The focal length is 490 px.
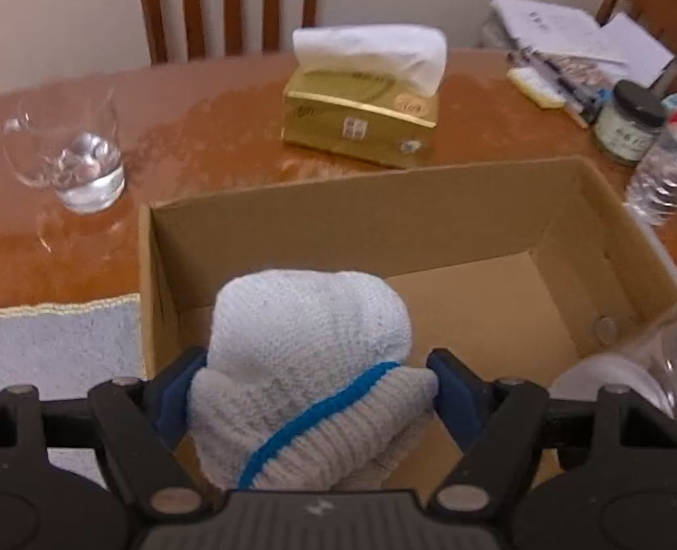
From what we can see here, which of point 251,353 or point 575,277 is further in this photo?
point 575,277

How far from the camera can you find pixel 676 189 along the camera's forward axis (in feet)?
1.278

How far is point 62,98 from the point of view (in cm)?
31.5

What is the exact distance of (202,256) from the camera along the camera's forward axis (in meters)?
0.273

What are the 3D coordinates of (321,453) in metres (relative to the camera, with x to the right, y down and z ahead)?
(-0.004, 0.042, 0.110)

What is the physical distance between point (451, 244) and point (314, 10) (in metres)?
0.805

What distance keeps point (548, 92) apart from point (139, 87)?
1.568 feet

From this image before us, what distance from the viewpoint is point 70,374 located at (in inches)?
10.83

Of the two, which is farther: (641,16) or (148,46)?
(641,16)

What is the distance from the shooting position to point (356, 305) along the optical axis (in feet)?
0.439

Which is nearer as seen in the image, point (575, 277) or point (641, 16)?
point (575, 277)

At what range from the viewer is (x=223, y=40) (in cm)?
93.5

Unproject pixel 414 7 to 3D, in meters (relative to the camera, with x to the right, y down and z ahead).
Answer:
(0.190, -0.641, 1.042)

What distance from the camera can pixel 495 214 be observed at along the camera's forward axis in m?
0.322

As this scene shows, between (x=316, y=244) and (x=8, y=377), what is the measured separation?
22.6cm

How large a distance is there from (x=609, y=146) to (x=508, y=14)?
0.619 m

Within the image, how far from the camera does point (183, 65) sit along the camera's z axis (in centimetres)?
49.1
